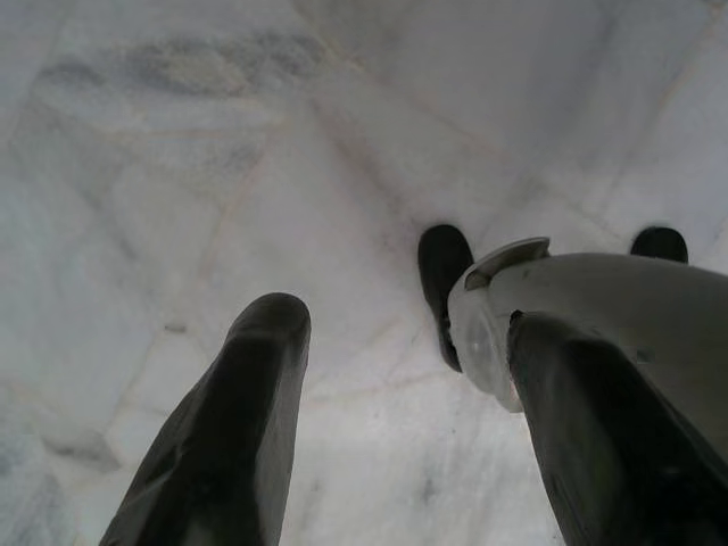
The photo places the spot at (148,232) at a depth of 636 millimeters.
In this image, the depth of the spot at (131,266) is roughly 644 millimeters.
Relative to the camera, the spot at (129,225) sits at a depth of 637 millimeters.
